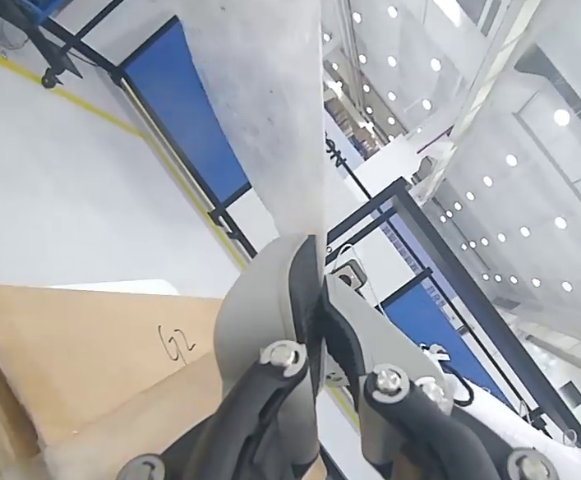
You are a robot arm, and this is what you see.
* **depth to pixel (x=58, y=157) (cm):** 207.7
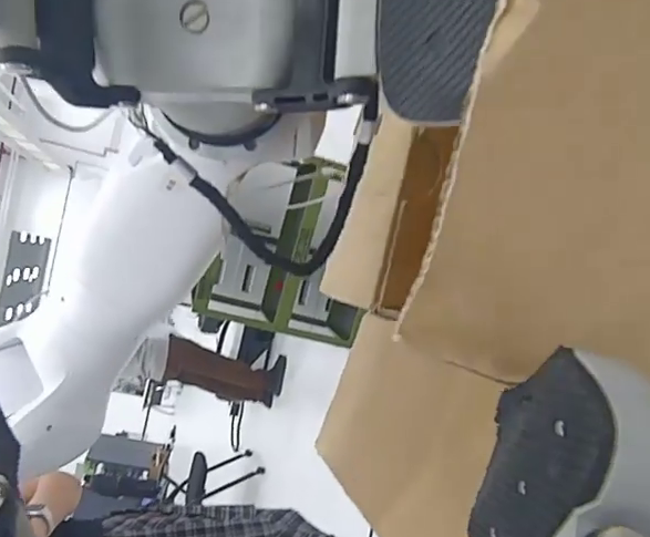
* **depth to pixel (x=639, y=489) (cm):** 7.3
